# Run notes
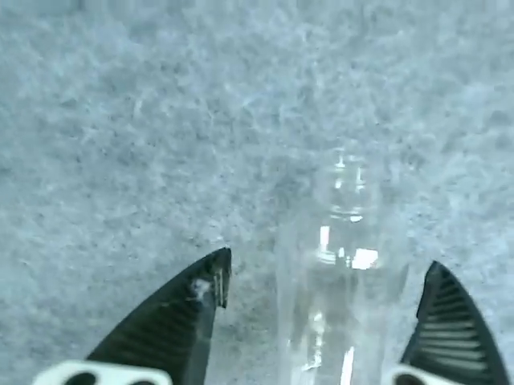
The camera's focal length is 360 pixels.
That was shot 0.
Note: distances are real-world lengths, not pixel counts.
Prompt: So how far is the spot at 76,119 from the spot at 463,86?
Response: 0.122 meters

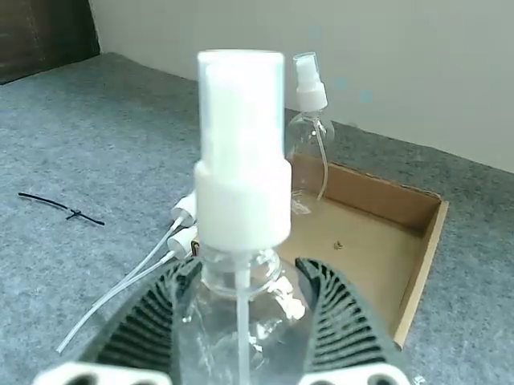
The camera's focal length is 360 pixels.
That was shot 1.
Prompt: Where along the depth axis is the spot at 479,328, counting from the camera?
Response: 0.258 meters

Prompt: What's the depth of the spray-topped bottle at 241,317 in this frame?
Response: 0.097 meters

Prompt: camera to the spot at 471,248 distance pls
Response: 0.319 meters

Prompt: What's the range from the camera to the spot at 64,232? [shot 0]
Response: 0.141 meters

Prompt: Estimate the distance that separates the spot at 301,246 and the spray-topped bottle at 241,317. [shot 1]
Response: 0.222 meters

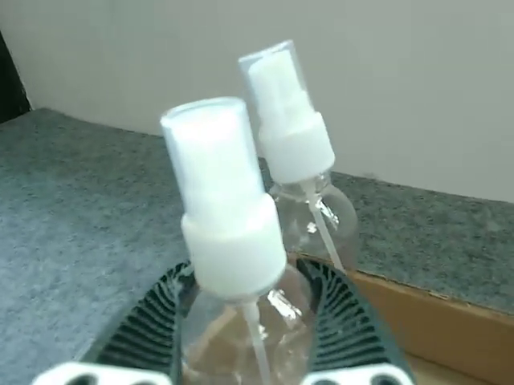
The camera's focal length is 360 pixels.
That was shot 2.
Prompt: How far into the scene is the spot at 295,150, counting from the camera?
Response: 0.110 meters

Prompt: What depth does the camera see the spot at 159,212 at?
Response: 0.297 meters

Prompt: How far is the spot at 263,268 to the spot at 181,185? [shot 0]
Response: 0.046 meters

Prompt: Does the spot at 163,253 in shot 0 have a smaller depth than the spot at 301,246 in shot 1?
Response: yes

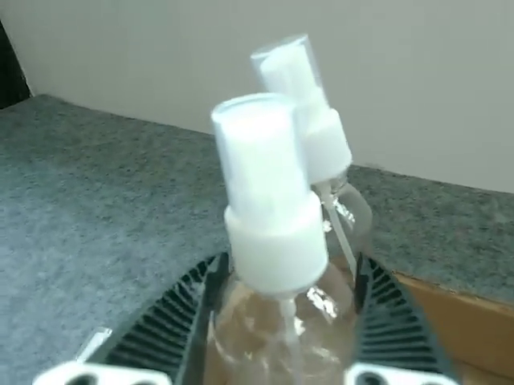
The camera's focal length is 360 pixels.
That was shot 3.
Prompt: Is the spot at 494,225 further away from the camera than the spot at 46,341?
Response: yes

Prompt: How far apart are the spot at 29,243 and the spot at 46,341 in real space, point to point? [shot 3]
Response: 0.097 meters

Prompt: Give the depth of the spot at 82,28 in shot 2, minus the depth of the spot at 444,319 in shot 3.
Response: 0.251 meters

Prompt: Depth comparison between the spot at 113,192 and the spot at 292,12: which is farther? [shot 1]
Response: the spot at 292,12

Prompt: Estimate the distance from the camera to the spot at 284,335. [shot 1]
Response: 0.099 meters

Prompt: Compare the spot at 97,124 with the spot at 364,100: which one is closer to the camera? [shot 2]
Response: the spot at 364,100

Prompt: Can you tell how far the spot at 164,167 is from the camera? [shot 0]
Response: 0.126 meters

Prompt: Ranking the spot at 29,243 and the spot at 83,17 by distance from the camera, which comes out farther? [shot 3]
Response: the spot at 83,17

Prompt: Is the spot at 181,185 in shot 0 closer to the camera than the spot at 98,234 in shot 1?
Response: yes

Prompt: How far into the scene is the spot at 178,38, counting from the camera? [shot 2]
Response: 0.352 meters

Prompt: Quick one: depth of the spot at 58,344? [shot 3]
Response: 0.194 meters

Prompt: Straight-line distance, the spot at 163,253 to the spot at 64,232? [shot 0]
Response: 0.039 meters

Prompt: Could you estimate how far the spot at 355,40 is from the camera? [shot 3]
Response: 0.270 meters

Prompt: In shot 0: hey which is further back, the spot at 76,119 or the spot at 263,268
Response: the spot at 263,268

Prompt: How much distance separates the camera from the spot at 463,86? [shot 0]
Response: 0.109 meters

